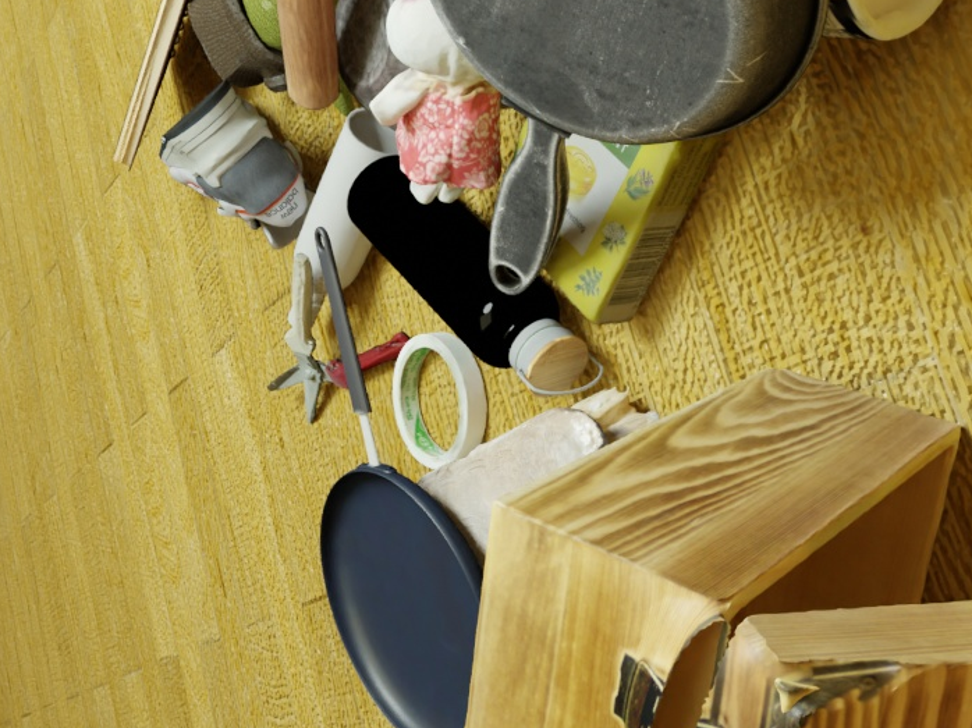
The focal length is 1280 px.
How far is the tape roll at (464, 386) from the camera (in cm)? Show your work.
Edge pixels: (438, 331), (438, 469)
Actual span across the line of sight ≈ 9.5 cm
Apparent span = 469 − 331 = 138 px
Depth = focal length × actual span ÷ apparent span = 1280 × 9.5 ÷ 138 = 88.1 cm
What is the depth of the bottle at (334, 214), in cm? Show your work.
Edge pixels: (379, 123), (299, 329)
Actual span across the line of sight ≈ 16.3 cm
Apparent span = √((379 − 299)² + (329 − 123)²) = 221 px
Depth = focal length × actual span ÷ apparent span = 1280 × 16.3 ÷ 221 = 94.4 cm
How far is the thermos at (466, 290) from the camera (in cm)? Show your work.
Edge pixels: (363, 170), (578, 387)
Actual span across the line of sight ≈ 19.1 cm
Apparent span = √((578 − 363)² + (387 − 170)²) = 305 px
Depth = focal length × actual span ÷ apparent span = 1280 × 19.1 ÷ 305 = 80.2 cm
